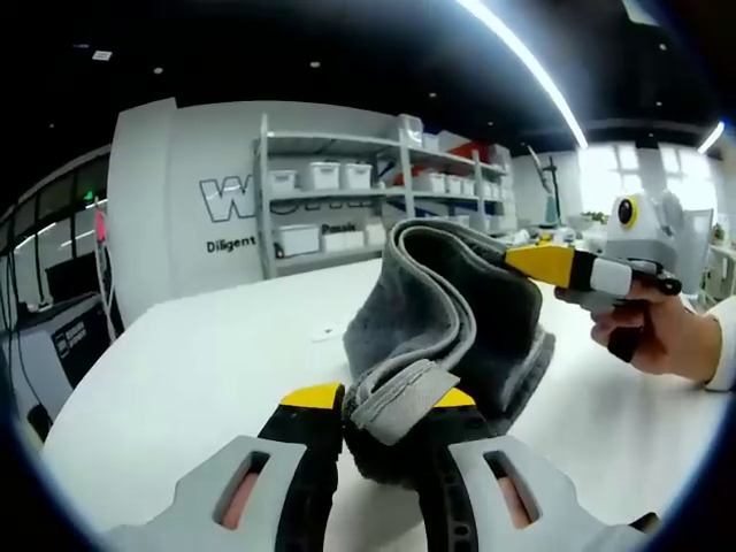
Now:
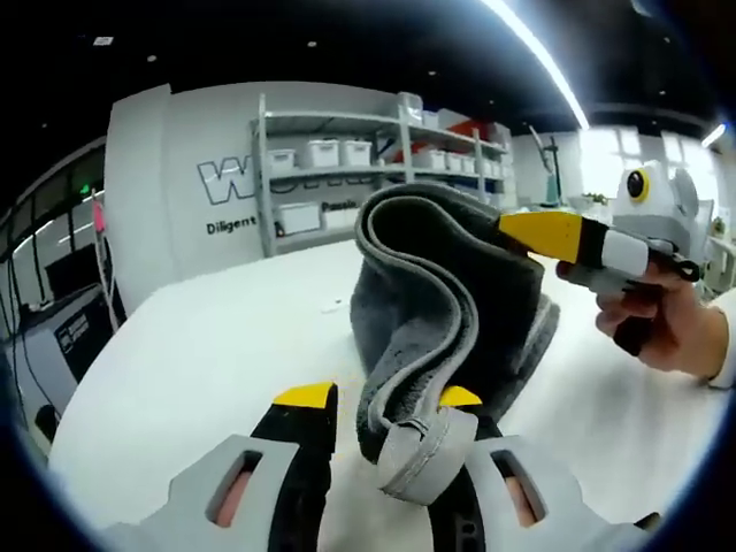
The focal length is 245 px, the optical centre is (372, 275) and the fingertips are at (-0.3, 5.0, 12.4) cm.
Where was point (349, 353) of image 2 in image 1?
[344, 379]
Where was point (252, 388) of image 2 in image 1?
[251, 404]
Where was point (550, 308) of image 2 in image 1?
[544, 339]
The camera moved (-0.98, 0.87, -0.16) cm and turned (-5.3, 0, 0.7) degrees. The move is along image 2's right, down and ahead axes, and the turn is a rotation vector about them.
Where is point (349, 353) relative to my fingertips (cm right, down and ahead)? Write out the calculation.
In image 1: (344, 379)
Lens distortion: small
Corrected for the turn = (344, 379) rotated by (5.3, 0, -0.7) degrees = (346, 354)
Parallax in x = 346 - 349 = -3 px, too small to triangulate
Estimated depth ~ 24.8 cm
Right of the camera ~ -2.4 cm
Down from the camera ~ 8.2 cm
Offset = (right, down, depth) - fingertips = (-2.4, 8.2, 24.8) - (-0.3, 5.0, 12.4) = (-2.1, 3.2, 12.4) cm
Between the fingers? no
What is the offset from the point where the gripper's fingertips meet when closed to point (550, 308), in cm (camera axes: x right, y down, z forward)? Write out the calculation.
In image 1: (544, 339)
Lens distortion: too large to triangulate
Estimated depth ~ 23.3 cm
Right of the camera ~ 21.2 cm
Down from the camera ~ 4.0 cm
Offset = (right, down, depth) - fingertips = (21.2, 4.0, 23.3) - (-0.3, 5.0, 12.4) = (21.5, -1.0, 10.9) cm
Between the fingers? no
